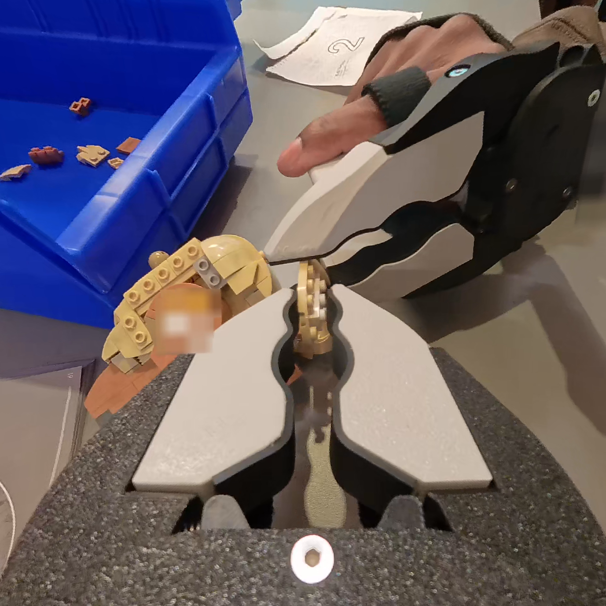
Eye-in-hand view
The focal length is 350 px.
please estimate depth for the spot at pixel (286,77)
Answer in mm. around 392 mm
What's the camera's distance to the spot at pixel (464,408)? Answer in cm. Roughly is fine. around 8 cm
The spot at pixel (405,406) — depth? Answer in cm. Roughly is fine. around 8 cm
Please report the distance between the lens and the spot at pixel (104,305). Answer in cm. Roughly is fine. around 18 cm
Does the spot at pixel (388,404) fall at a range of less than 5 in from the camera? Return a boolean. true
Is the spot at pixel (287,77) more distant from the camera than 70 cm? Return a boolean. false
